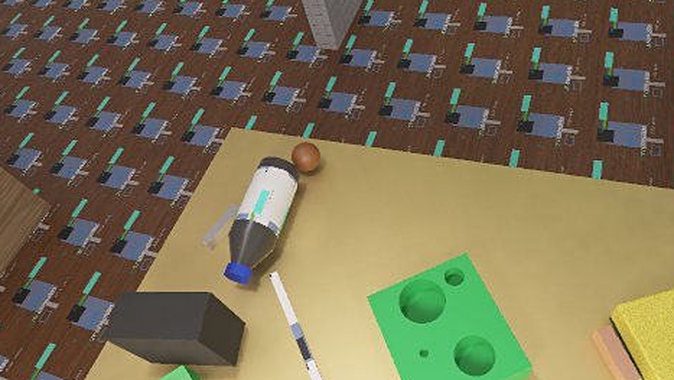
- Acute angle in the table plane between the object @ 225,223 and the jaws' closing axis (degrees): 55
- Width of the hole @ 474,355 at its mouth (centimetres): 4
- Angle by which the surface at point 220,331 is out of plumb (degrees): 0
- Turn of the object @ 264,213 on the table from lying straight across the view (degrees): 74
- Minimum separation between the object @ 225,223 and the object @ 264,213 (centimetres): 2
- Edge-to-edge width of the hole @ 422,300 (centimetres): 5
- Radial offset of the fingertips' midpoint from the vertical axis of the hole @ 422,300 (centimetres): 17
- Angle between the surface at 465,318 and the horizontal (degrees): 0
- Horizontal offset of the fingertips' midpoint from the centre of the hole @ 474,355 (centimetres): 12
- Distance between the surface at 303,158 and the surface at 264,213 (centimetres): 10
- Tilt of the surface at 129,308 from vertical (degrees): 90
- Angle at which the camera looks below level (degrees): 53
